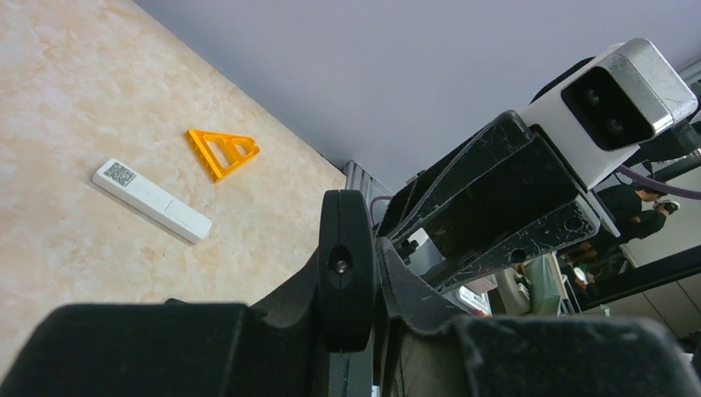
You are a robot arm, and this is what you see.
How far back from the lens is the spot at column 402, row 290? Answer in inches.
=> Roughly 3.8 in
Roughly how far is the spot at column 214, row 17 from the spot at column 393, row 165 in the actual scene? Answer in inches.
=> Roughly 20.3 in
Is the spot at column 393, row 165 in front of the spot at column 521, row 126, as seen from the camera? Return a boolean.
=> False
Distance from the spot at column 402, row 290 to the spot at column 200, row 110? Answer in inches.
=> Roughly 25.2 in
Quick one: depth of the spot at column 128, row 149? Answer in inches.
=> Roughly 19.5 in
